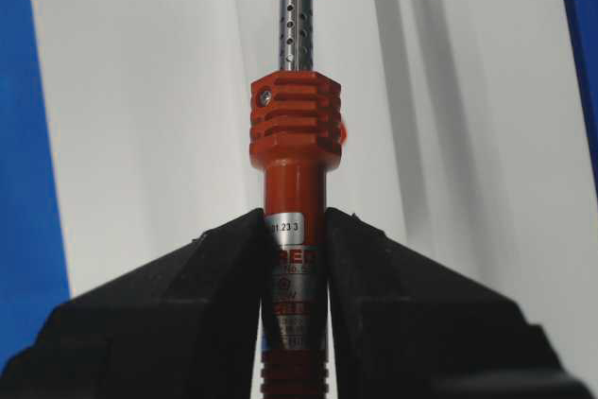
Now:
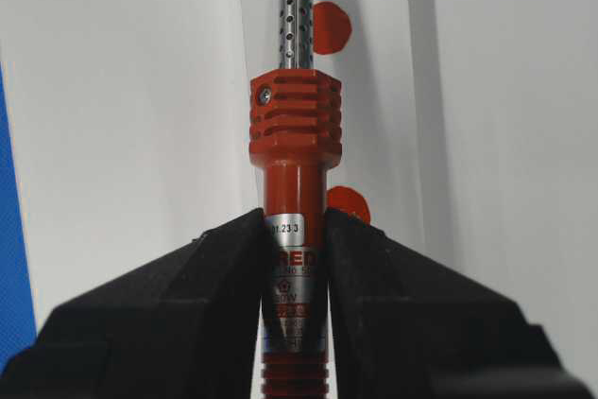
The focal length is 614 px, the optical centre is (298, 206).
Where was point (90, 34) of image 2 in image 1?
[108, 3]
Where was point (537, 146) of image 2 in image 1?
[489, 76]
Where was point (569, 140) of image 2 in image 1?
[517, 70]
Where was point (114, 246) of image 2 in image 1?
[132, 179]
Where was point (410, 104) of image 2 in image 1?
[376, 41]
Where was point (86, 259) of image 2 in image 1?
[108, 191]
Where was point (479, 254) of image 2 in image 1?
[446, 172]
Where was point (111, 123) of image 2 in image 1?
[127, 75]
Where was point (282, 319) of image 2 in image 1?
moved
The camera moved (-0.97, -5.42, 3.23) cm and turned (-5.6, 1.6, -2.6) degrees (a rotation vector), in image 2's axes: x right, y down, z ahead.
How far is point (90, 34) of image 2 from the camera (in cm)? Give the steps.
In image 1: (108, 3)
Lens distortion: small
Corrected for the turn = (108, 3) rotated by (5.6, -1.6, 2.6) degrees = (92, -78)
Disparity in y = -78 - 34 = -112 px
Pixels from centre = -78 - 206 = -284 px
Depth = (focal length * move down - pixels from centre * move ahead) / disparity = (614 * (-5.42) - (-284) * 3.23) / (-112) = (-3327.88 - (-917.32)) / (-112) = -2410.56 / (-112) = 21.5 cm
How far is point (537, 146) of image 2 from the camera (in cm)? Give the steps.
In image 1: (489, 76)
Lens distortion: small
Corrected for the turn = (489, 76) rotated by (5.6, -1.6, 2.6) degrees = (482, 22)
Disparity in y = 22 - 146 = -124 px
Pixels from centre = 22 - 206 = -184 px
Depth = (focal length * move down - pixels from centre * move ahead) / disparity = (614 * (-5.42) - (-184) * 3.23) / (-124) = (-3327.88 - (-594.32)) / (-124) = -2733.56 / (-124) = 22.0 cm
